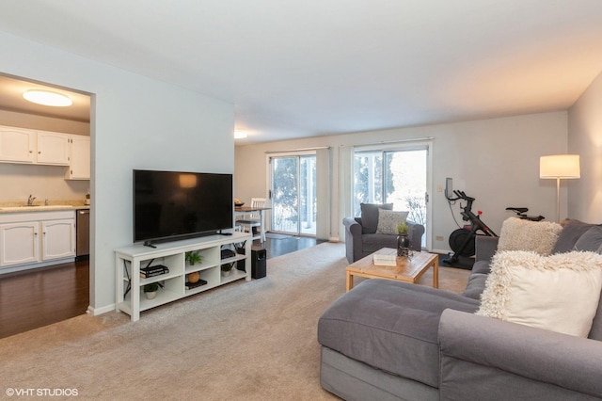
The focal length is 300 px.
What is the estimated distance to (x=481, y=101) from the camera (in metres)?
3.99

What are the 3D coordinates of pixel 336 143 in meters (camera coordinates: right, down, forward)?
(0.79, -1.27, 6.65)

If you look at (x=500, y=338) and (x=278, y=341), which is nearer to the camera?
(x=500, y=338)

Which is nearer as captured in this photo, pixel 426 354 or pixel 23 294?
pixel 426 354

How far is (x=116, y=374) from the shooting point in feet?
6.32

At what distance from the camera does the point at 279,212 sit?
7.64 metres

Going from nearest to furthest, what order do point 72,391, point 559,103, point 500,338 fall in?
point 500,338 → point 72,391 → point 559,103

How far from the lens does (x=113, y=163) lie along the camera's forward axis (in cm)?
293

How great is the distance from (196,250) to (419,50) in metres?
3.03

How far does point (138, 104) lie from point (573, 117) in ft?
18.3

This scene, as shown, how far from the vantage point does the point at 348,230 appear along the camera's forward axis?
15.0 feet

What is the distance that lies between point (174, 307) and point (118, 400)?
1.33 meters

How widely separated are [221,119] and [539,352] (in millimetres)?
3884

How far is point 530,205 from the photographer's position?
4762 mm

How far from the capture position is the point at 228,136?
4090mm

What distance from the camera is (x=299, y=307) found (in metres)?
2.99

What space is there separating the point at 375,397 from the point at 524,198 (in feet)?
15.4

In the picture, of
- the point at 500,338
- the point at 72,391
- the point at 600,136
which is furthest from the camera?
the point at 600,136

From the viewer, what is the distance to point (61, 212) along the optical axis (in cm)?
454

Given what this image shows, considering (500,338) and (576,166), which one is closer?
(500,338)

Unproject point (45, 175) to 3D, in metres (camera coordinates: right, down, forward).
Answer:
(-4.19, -0.41, 4.90)

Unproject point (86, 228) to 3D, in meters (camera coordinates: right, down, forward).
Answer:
(-3.45, 0.45, 4.79)

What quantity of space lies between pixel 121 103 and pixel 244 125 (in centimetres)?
280
